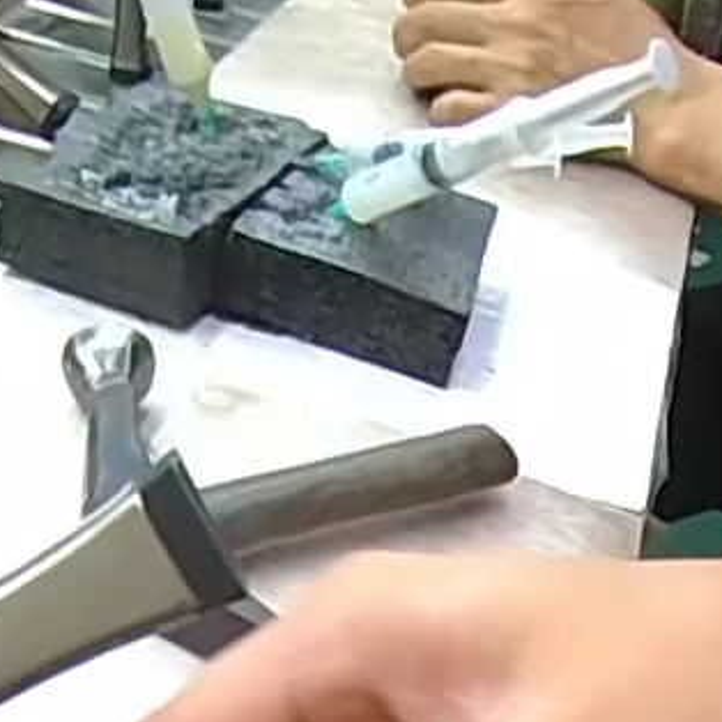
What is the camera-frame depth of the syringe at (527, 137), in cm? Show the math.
Opposite edges: (337, 197), (678, 73)
True size across the view ≈ 11.8 cm
Apparent size = √((678 − 337)² + (197 − 73)²) = 363 px
Focal length ≈ 1300 px
Depth = focal length × true size ÷ apparent size = 1300 × 11.8 ÷ 363 = 42.3 cm
